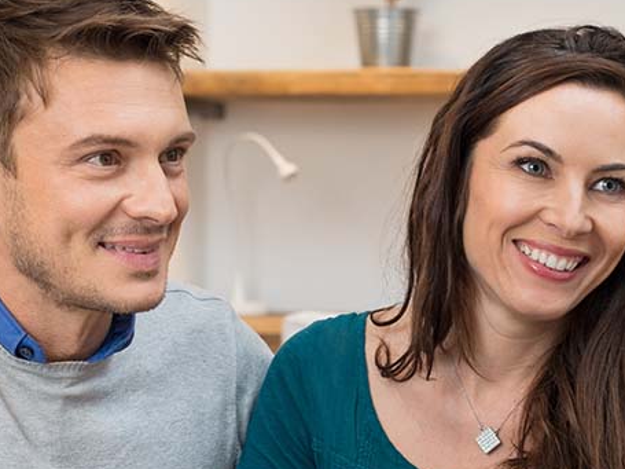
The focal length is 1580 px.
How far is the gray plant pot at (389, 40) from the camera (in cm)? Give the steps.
Opposite edges: (353, 13), (417, 13)
Actual size ~ 13.9 cm
Size in the image = 417 - 353 = 64 px
Distance from the camera = focal length * actual size / size in the image = 1580 * 13.9 / 64 = 343.2 cm
